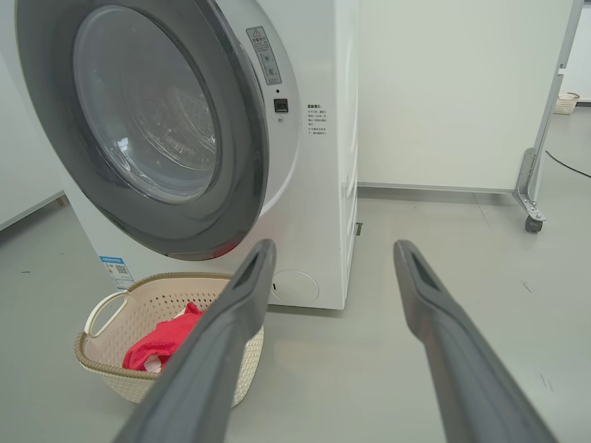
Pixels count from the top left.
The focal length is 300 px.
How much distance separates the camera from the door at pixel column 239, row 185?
About 18.4 inches
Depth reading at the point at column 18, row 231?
About 48.3 inches
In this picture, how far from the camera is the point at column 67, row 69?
About 20.0 inches
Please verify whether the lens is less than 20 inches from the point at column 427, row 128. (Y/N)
N
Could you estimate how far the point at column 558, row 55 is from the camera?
About 29.8 inches
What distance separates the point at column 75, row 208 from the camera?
About 26.5 inches
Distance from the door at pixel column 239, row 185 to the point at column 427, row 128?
About 30.3 inches
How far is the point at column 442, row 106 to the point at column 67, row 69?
About 37.0 inches
